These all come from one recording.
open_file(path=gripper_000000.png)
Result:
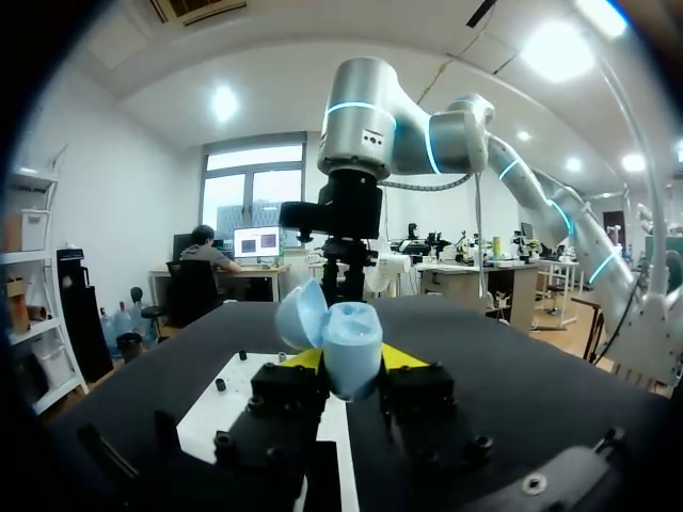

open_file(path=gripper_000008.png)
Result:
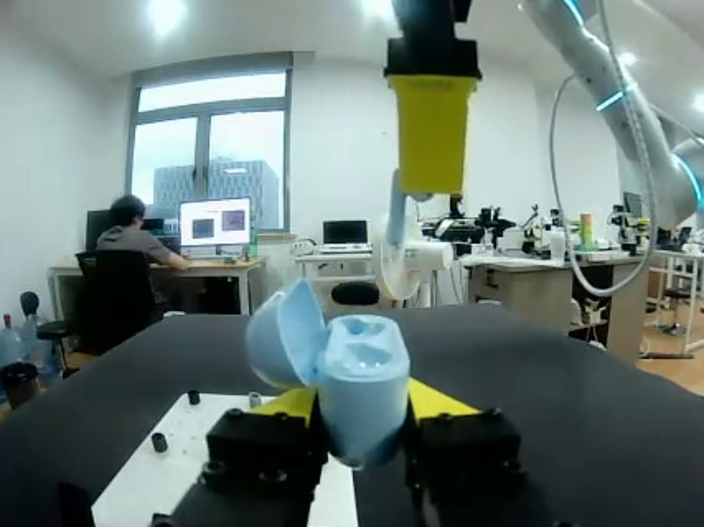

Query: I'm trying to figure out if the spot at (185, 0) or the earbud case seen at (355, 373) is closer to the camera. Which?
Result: The earbud case seen at (355, 373)
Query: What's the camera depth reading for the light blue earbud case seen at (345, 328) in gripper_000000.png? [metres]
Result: 0.1 metres
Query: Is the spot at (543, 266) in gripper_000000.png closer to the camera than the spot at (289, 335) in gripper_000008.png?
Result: No
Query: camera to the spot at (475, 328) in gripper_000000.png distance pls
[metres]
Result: 0.4 metres
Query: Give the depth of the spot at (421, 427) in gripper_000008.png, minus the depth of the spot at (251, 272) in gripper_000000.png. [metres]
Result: -1.8 metres
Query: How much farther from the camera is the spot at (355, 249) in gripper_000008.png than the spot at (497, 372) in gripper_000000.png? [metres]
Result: 2.0 metres
